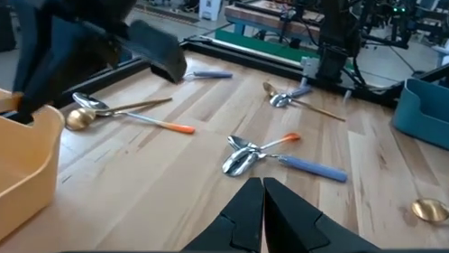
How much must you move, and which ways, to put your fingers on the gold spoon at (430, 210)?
Right: 22.8 cm; down: 14.7 cm; forward: 21.2 cm

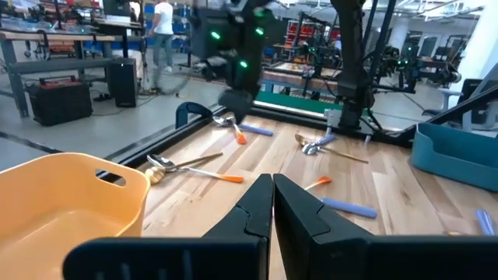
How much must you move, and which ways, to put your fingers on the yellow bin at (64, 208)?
Left: 24.4 cm; down: 13.0 cm; forward: 16.9 cm

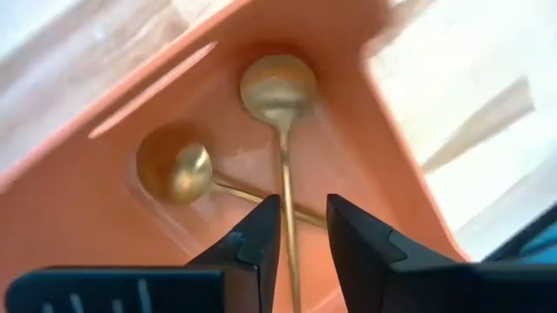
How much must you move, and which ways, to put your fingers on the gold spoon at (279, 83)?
Left: 1.1 cm; up: 4.3 cm; forward: 4.8 cm

